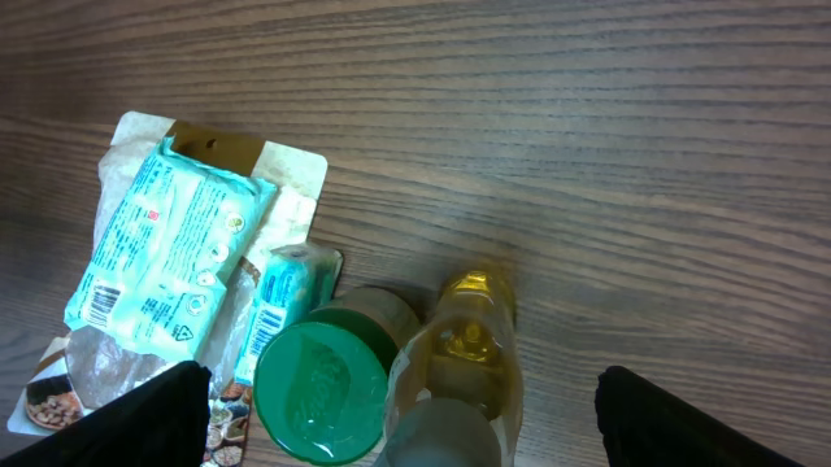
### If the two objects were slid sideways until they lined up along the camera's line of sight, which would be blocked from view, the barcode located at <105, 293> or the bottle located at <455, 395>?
The barcode.

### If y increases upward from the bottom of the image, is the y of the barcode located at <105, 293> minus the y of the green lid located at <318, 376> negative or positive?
Positive.

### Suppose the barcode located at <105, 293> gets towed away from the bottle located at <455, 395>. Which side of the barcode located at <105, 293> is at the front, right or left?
Left.

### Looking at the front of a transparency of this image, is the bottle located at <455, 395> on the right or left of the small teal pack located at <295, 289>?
Right.

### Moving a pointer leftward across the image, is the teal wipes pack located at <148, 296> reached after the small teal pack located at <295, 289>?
Yes.

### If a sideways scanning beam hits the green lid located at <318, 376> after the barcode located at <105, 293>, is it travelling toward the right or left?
Right.

